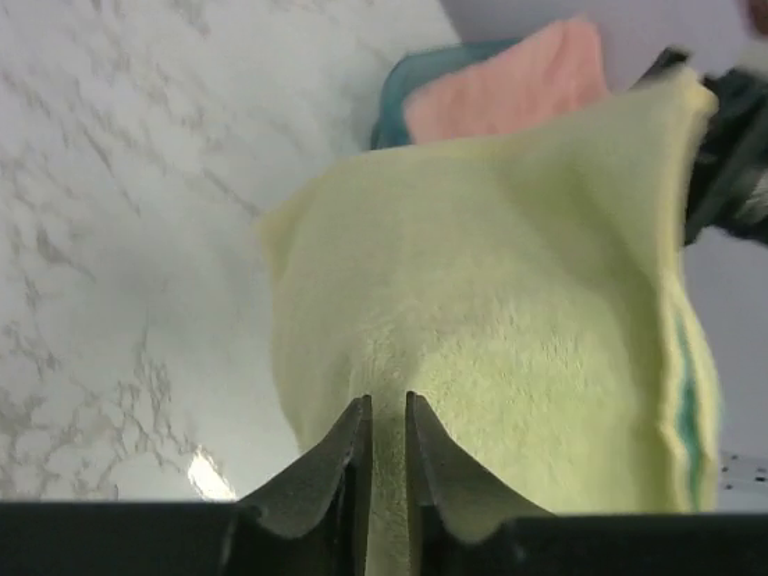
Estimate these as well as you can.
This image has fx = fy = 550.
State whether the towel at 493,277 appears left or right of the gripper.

right

